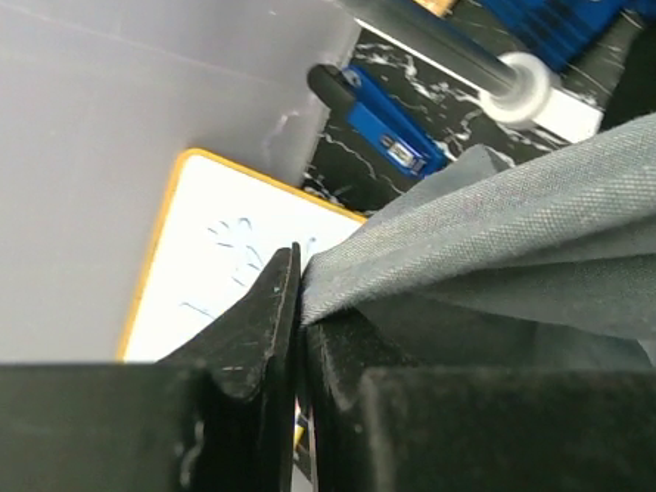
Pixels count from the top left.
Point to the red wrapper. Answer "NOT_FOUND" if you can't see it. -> NOT_FOUND
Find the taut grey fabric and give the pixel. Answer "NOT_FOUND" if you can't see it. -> x=584, y=221
